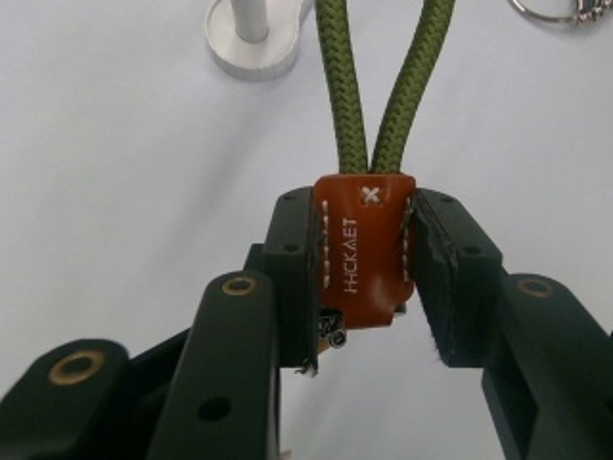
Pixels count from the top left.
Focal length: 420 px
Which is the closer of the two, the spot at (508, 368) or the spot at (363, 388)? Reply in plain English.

That would be the spot at (508, 368).

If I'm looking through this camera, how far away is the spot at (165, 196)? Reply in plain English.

25.8 cm.

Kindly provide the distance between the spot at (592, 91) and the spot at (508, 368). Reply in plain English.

Around 30.1 cm.

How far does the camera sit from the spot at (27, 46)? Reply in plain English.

That's 26.5 cm.

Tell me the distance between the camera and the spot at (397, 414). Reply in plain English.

About 24.8 cm.

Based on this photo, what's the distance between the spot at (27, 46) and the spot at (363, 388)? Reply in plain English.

Somewhere around 29.0 cm.

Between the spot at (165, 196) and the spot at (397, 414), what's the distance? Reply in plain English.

I'd say 19.3 cm.

